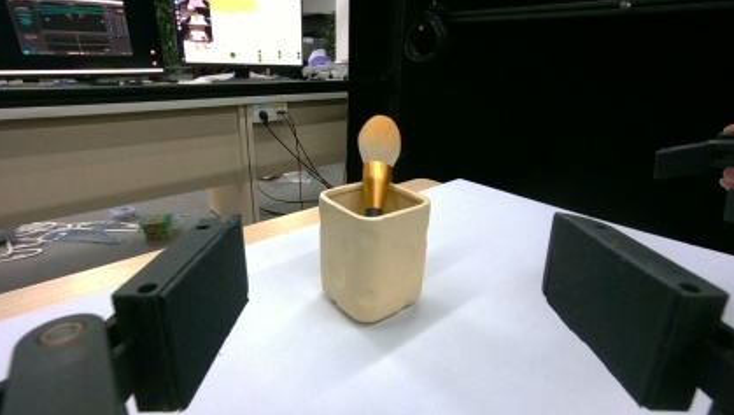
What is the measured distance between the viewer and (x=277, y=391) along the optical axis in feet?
1.00

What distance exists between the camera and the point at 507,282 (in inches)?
15.85

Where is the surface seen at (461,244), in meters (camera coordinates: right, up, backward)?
(0.123, -0.048, -0.495)

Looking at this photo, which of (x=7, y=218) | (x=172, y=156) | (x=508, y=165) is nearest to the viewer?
(x=7, y=218)

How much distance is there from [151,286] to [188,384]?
21 millimetres

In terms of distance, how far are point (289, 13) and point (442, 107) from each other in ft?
2.53

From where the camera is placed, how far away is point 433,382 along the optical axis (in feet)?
0.97

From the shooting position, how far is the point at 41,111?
0.81 m

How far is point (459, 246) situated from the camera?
1.614 ft

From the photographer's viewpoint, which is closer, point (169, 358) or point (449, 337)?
point (169, 358)

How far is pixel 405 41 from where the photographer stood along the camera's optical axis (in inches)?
50.30

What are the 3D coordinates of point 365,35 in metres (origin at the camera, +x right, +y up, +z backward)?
(-0.006, 0.603, -1.334)

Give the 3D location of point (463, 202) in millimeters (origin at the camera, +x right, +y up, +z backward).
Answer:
(158, 9, -626)

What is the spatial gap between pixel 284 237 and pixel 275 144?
72.9 centimetres

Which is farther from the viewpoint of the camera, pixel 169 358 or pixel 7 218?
pixel 7 218

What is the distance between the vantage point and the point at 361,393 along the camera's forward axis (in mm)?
294

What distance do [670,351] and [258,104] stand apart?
1210 millimetres

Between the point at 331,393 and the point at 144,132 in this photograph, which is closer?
the point at 331,393

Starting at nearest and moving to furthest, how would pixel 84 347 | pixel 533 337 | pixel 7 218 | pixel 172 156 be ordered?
1. pixel 84 347
2. pixel 533 337
3. pixel 7 218
4. pixel 172 156

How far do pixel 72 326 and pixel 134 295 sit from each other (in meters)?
0.01

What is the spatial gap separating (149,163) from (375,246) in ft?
2.99

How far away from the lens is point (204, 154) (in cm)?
109.5

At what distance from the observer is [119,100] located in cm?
91.2
